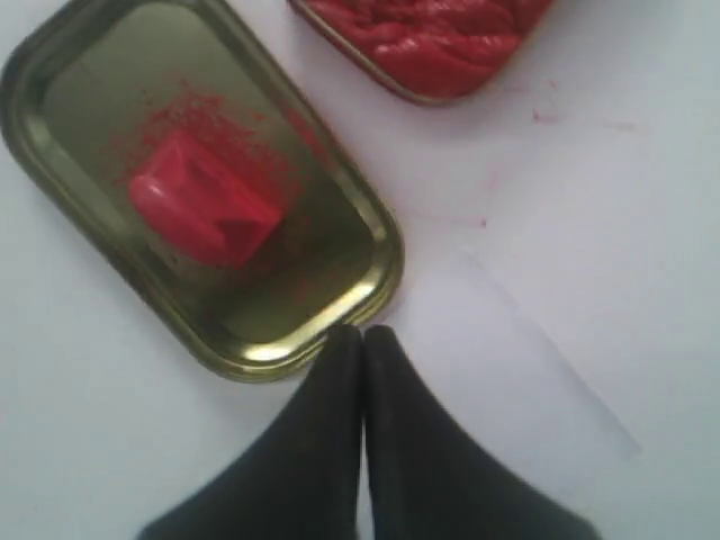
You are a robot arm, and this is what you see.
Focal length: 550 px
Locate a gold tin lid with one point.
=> <101, 66>
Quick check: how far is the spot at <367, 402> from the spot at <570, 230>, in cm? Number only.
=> 13.2
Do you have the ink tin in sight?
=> Yes
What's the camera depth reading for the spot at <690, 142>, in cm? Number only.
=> 19.5
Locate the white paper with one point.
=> <506, 371>
